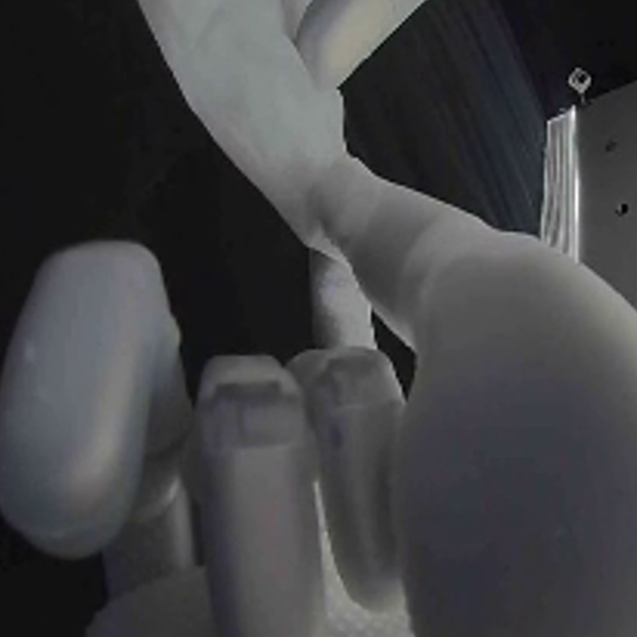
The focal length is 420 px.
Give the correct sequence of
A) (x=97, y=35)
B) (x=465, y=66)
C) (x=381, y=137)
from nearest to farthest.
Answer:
(x=97, y=35), (x=381, y=137), (x=465, y=66)

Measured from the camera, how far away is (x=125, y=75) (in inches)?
24.59

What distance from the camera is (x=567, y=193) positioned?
6.552 feet

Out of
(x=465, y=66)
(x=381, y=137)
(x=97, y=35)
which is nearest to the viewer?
(x=97, y=35)

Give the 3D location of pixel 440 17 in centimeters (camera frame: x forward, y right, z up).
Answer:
(138.3, 42.5, 93.2)

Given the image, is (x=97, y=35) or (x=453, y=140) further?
(x=453, y=140)

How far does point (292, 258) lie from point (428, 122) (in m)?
0.66

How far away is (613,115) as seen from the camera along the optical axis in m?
2.11

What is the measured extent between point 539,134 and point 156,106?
2373 mm

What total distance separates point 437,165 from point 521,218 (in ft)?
2.47

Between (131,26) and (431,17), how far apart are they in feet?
3.62

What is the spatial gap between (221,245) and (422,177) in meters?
0.65

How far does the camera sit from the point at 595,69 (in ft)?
7.36

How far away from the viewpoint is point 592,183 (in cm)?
195.3

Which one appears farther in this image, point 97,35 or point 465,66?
point 465,66

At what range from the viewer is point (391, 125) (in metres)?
1.05

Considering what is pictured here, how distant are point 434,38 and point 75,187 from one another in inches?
48.92

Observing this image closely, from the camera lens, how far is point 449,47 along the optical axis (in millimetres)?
1408

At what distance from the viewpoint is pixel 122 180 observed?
2.016ft

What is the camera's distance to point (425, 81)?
3.996 ft

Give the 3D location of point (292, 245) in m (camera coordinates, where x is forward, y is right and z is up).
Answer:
(0.812, -0.052, 0.112)

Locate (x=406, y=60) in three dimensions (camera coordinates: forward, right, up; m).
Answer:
(1.145, 0.242, 0.628)
